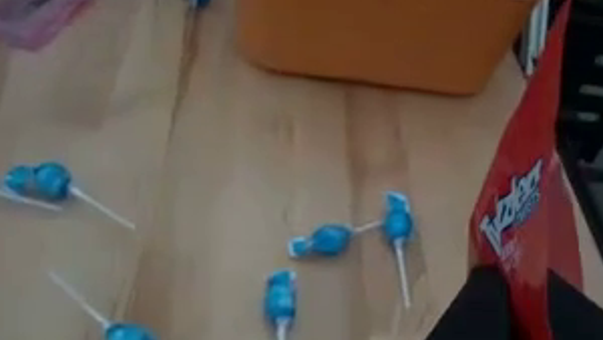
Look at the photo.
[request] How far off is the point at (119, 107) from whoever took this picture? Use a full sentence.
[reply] The distance between the lens and the point at (119, 107) is 529 millimeters.
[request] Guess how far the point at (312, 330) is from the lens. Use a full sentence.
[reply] From where the picture was taken, the point at (312, 330) is about 404 millimeters away.
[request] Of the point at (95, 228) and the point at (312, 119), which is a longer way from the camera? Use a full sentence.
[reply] Between the point at (95, 228) and the point at (312, 119), the more distant from the lens is the point at (312, 119).
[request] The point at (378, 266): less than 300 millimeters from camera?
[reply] nope
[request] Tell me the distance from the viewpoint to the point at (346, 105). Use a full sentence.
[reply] Along the camera's viewing axis, the point at (346, 105) is 573 millimeters out.
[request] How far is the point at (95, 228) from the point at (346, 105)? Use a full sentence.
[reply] The vector from the point at (95, 228) to the point at (346, 105) has a length of 231 millimeters.
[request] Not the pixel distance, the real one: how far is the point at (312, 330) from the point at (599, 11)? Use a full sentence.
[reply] Going straight from the point at (312, 330) to the point at (599, 11) covers 585 millimeters.
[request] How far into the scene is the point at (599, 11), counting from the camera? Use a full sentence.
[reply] The point at (599, 11) sits 757 millimeters from the camera.
